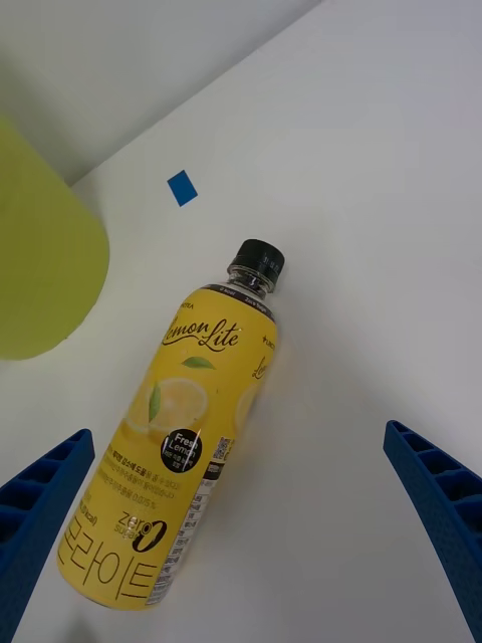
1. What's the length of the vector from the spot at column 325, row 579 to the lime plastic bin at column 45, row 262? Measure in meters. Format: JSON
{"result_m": 0.266}
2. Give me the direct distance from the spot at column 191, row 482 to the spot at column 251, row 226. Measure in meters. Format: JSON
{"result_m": 0.195}
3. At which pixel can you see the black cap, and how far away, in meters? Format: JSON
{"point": [259, 259], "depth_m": 0.239}
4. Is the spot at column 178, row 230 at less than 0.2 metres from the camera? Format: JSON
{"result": false}
